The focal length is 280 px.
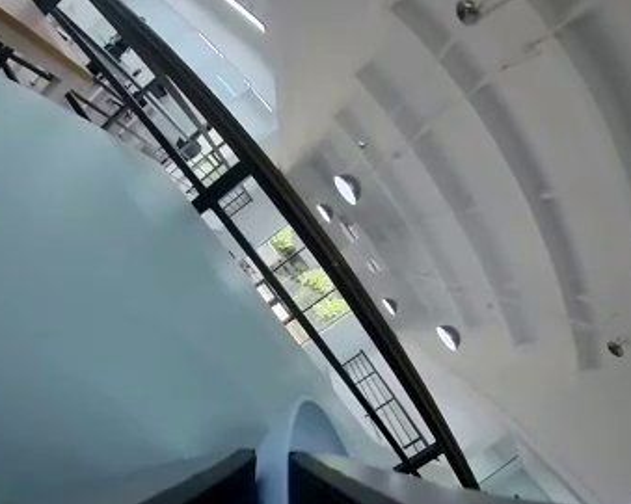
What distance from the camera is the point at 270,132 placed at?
5213 mm

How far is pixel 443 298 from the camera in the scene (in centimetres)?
593.4

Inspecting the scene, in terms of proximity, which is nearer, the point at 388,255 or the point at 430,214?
the point at 430,214

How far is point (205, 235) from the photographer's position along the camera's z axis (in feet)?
2.02

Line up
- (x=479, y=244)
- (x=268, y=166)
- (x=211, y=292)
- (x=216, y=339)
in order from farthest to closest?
(x=479, y=244) > (x=268, y=166) > (x=211, y=292) > (x=216, y=339)

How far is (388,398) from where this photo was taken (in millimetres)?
5540

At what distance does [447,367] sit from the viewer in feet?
19.74

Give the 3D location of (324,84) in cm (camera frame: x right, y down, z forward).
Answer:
(19.5, -260.2, 425.4)

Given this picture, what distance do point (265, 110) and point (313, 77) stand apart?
155.2 centimetres

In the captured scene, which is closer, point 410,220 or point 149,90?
point 149,90

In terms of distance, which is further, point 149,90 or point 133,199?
point 149,90

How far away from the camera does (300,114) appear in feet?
15.86

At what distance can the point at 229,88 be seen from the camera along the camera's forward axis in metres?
4.97

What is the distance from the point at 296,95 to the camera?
4154 mm

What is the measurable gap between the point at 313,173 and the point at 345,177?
7.109 ft

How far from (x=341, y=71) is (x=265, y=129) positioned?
177.6 centimetres

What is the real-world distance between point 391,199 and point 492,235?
82.06 inches

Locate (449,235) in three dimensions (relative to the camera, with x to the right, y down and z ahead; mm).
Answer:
(2356, -352, 4915)

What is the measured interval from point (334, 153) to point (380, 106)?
181.3 cm

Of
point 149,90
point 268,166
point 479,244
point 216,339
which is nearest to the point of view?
point 216,339

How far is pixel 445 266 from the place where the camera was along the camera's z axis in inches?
213.10

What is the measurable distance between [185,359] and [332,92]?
5206 mm

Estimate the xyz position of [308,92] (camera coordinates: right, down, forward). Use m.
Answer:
(-0.061, -2.472, 4.237)
